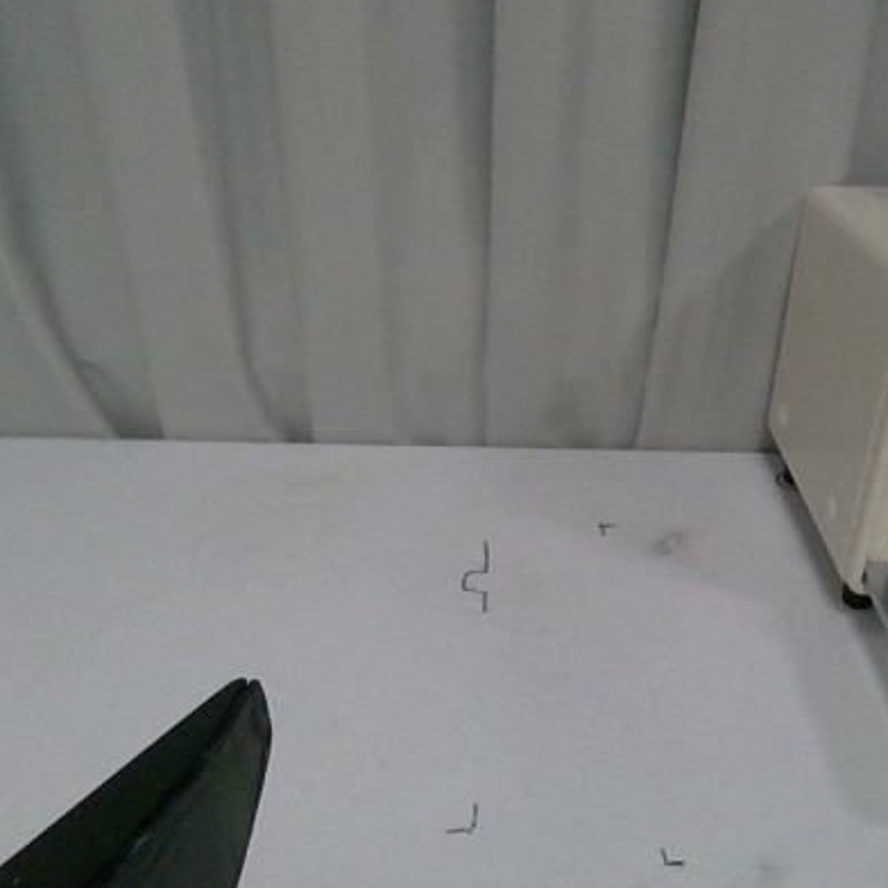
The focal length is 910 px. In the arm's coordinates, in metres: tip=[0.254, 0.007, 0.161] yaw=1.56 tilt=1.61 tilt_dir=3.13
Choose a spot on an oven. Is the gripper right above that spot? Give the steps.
Oven: at (877, 370)
Going straight down, the gripper lands: below the image
Error right in the image ≈ 0.162 m
Error up in the image ≈ 0.341 m
Image right, in the arm's axes = (cos(yaw), sin(yaw)) = (cos(1.56), sin(1.56)) = (0.011, 1.000)
Image up, in the arm's axes = (-sin(yaw), cos(yaw)) = (-1.000, 0.011)
Move = error right * image right + error up * image up = 0.162 * (0.011, 1.000) + 0.341 * (-1.000, 0.011) = (-0.339, 0.166) m
New position = tip + move = (0.254, 0.007) + (-0.339, 0.166) = (-0.085, 0.173) m
Length of the move = sqrt((-0.339)^2 + 0.166^2) = 0.377 m
Lined up (within 0.02 m)? 0.377 >= 0.02, so no
